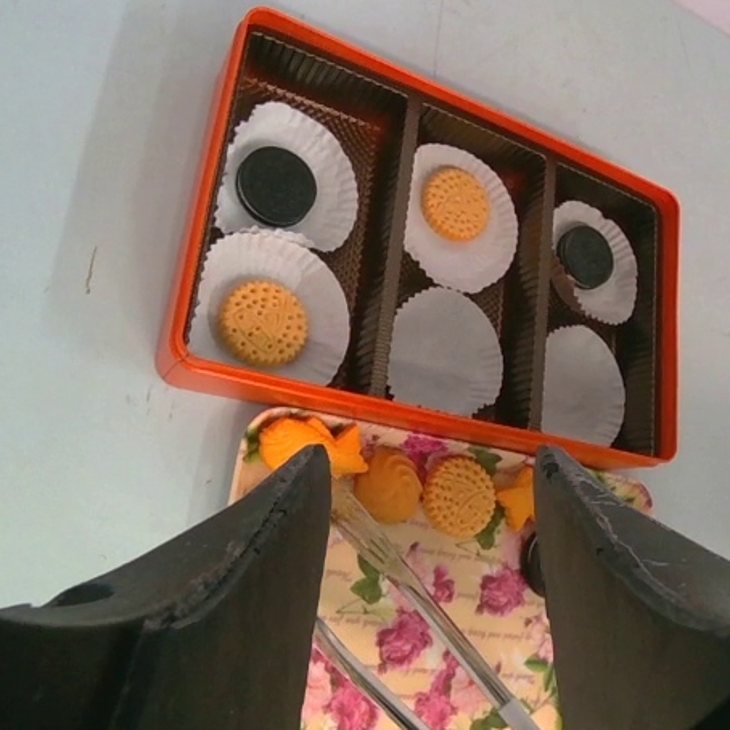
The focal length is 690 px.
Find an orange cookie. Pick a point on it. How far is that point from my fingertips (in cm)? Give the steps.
Where the fingertips would meet: at (430, 459), depth ≈ 14.9 cm
Orange cookie: at (455, 205), depth ≈ 45.2 cm
Forward = object depth - fingertip depth = 45.2 - 14.9 = 30.3 cm
Right of the fingertips ≈ 1.3 cm
Down from the fingertips ≈ -13.0 cm
Straight-line distance = √(forward² + right² + down²) = √(30.3² + 1.3² + (-13.0)²) = 33.0 cm
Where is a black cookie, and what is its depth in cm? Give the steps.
Location: (275, 180)
Opposite edges: (246, 156), (304, 214)
Span in pixels = √((304 - 246)² + (214 - 156)²) = 82 px
Actual span ≈ 4.4 cm
Depth = focal length · actual span / span in pixels = 690 · 4.4 / 82 = 37.0 cm
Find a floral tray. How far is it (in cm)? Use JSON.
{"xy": [470, 568], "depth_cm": 42.4}
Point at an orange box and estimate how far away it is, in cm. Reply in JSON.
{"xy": [280, 49], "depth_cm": 38.3}
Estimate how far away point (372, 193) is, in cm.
42.3
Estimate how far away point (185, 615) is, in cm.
6.4
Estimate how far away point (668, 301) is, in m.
0.484
